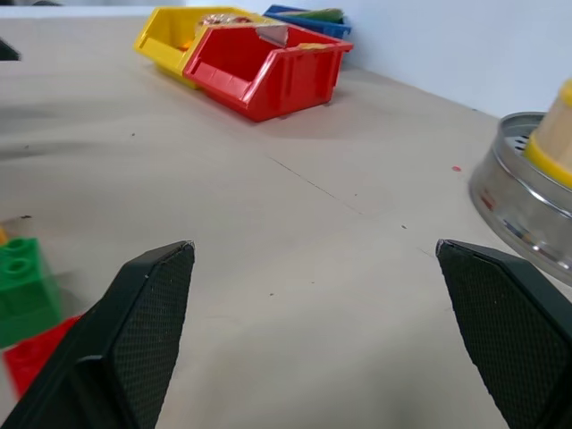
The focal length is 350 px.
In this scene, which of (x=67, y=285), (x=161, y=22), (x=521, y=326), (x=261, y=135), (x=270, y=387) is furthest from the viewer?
(x=161, y=22)

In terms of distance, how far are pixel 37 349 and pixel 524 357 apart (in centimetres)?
14.6

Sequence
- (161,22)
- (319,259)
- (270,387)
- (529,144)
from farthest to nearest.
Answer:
(161,22)
(529,144)
(319,259)
(270,387)

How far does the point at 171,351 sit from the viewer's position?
81 millimetres

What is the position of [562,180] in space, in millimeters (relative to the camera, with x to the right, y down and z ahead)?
(212, -26, 263)

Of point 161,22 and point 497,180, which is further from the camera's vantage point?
point 161,22

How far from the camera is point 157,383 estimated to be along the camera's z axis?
0.07 metres

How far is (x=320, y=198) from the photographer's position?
0.961 ft

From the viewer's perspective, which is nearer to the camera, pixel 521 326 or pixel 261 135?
pixel 521 326

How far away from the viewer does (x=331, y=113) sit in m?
0.45

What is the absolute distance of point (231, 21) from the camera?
0.46m

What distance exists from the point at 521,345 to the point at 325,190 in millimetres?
242

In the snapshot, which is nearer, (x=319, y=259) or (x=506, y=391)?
(x=506, y=391)

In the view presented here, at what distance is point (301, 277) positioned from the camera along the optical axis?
0.22 meters

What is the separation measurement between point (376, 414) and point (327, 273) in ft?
0.30

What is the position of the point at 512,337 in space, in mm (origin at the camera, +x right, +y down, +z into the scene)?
(46, 24, 69)

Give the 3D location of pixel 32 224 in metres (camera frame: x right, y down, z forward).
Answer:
(-0.160, 0.006, 0.227)

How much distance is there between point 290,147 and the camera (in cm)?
35.9

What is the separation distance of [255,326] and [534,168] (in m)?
0.24

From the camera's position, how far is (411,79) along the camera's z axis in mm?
618

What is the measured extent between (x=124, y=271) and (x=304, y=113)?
394 mm

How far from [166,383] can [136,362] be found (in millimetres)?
19

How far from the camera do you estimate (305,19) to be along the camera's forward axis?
0.58 metres
